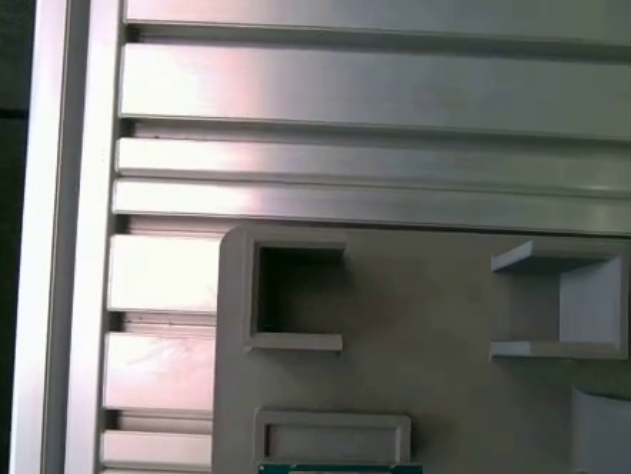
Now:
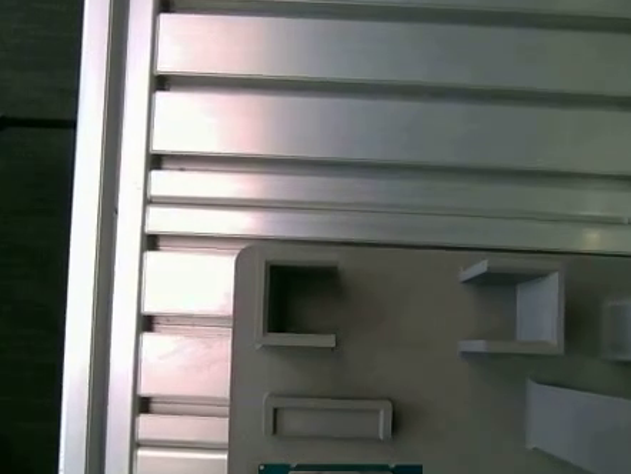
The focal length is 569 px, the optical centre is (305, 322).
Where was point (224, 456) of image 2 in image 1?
out of view
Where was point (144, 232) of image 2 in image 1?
[112, 211]
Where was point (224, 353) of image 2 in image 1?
[207, 357]
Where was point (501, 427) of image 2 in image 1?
[542, 447]
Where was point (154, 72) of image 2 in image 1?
[124, 20]
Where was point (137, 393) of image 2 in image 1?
[103, 405]
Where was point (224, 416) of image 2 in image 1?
[207, 432]
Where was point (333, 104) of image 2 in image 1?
[338, 59]
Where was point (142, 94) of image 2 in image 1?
[109, 47]
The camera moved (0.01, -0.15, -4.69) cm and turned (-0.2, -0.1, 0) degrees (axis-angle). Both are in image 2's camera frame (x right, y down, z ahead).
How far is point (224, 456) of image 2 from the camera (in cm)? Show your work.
Same point in image 1: out of view, so can't triangulate
Depth ≈ 27.5 cm
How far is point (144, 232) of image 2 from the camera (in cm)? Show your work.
Same point in image 1: (112, 211)
Lens distortion: small
Without the rotation = (112, 211) rotated by (0.2, 0.1, 0) degrees = (113, 209)
Parallax in x = 113 − 144 = -31 px
Pixels from centre = 113 − 305 = -192 px
Depth = (focal length × move right − pixels from centre × move ahead) / parallax = (569 × 0.01 − (-192) × (-4.69)) / (-31) = (5.69 − 900.48) / (-31) = -894.79 / (-31) = 28.9 cm
